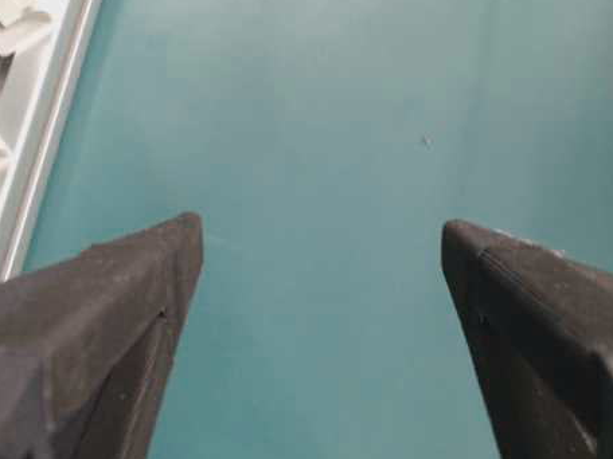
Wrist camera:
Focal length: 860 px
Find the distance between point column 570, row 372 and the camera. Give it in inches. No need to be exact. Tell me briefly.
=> Its depth is about 4 in.
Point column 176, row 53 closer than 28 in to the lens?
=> yes
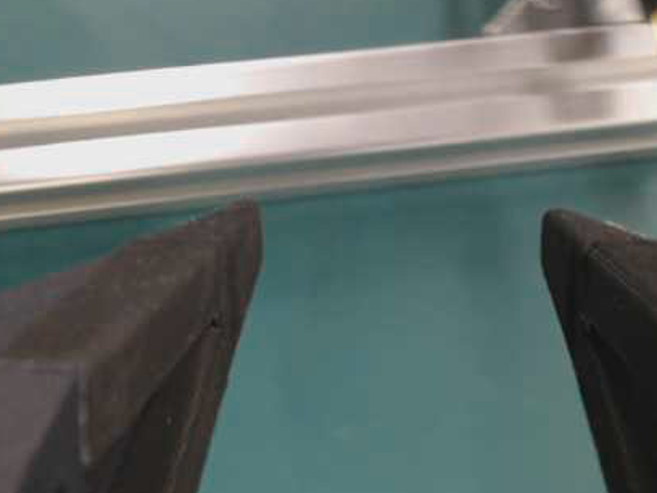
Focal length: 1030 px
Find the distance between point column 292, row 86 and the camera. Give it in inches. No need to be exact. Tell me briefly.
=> Its depth is about 11 in.
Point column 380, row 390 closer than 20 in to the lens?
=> yes
